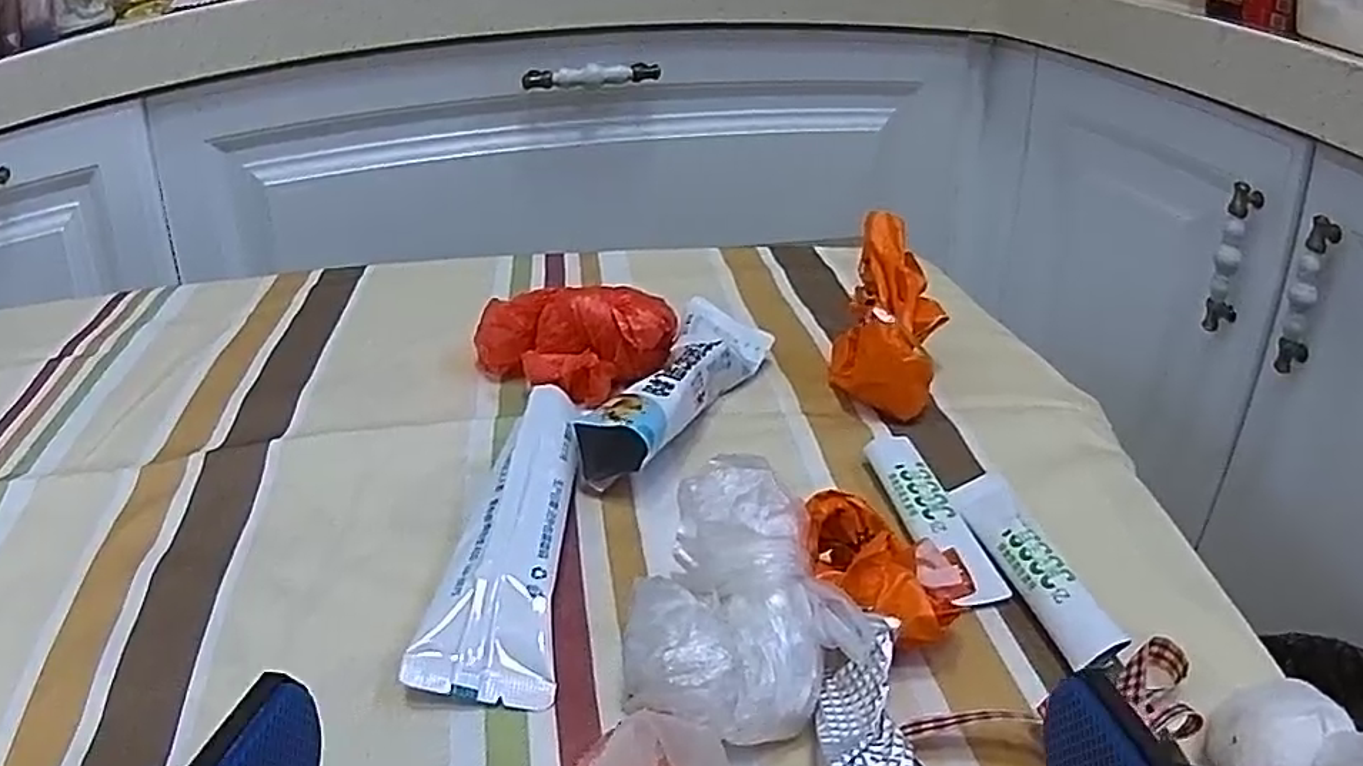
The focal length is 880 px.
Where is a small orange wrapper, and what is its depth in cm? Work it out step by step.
Position in the image: (875, 565)
Endpoints: (806, 505), (951, 621)
Size in pixels = sqrt((951 - 806)^2 + (621 - 505)^2) = 186 px
True size ≈ 5.4 cm
Distance from the camera = focal length * true size / size in pixels = 880 * 5.4 / 186 = 25.5 cm
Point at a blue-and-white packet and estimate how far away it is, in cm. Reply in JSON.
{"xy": [675, 408], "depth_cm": 31.8}
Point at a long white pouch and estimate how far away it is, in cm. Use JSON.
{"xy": [500, 579], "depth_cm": 25.2}
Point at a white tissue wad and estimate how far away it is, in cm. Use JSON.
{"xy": [1289, 743], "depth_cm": 17.0}
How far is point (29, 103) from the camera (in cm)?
54.9
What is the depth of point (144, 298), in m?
0.502
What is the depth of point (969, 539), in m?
0.286
